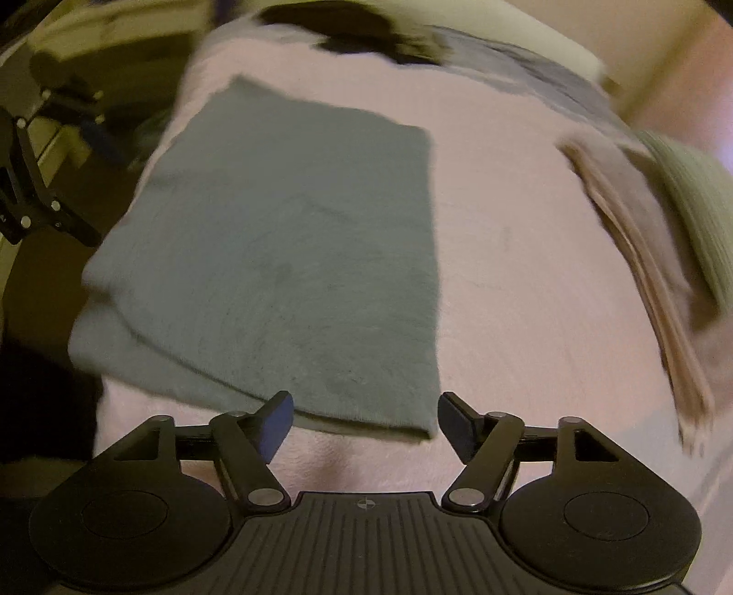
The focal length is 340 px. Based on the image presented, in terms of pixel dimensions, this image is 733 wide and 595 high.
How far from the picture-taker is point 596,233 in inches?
19.38

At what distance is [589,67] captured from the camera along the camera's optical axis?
3.042 feet

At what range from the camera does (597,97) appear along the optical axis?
1.00 metres

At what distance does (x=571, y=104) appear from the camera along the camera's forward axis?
2.928ft

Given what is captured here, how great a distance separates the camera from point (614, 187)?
0.54 m

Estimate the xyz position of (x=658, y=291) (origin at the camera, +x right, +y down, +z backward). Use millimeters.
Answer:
(535, -47, -463)

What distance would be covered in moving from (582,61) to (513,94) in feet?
2.36

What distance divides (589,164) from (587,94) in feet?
2.70

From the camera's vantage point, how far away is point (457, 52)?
74.4cm

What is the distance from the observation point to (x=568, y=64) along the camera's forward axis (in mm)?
927

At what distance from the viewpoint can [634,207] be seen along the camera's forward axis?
50.3 centimetres

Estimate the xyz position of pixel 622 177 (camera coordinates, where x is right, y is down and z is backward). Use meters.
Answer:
(0.530, -0.292, -0.524)

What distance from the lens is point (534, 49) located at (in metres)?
0.88

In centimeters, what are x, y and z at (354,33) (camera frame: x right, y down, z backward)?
(-3.8, -72.2, -64.6)
